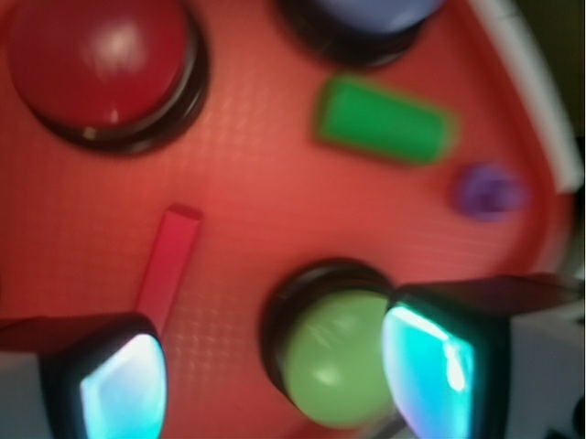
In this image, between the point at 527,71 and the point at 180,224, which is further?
the point at 527,71

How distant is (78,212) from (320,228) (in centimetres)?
11.8

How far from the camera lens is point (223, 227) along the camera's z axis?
151 millimetres

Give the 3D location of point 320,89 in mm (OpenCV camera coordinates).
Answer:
(21, -67, 149)

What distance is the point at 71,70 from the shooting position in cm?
10.1

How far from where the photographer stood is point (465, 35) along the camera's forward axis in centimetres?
15.8

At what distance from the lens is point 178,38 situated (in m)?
0.11

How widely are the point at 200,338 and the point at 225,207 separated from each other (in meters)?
0.07

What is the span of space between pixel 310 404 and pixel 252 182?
0.11 meters

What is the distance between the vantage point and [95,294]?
5.69 inches

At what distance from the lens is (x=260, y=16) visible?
5.52 inches

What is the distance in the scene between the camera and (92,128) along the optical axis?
0.11m

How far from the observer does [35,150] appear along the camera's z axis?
0.13m

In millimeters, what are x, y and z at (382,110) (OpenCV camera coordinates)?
(46, -50, 131)

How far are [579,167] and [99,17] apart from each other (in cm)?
30.5

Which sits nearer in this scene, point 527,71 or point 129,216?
point 129,216

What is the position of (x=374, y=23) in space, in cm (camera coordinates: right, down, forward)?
(4.1, -8.5, 12.3)

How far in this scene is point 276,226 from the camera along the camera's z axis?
15.5 cm

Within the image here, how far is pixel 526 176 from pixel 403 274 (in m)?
0.10

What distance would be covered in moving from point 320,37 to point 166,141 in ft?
0.28
